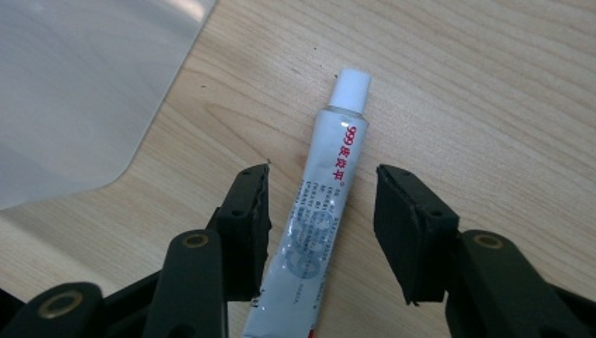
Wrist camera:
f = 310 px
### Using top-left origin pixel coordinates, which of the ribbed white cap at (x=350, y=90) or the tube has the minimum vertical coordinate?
the ribbed white cap

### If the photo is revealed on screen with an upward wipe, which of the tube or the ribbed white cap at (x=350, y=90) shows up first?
the tube

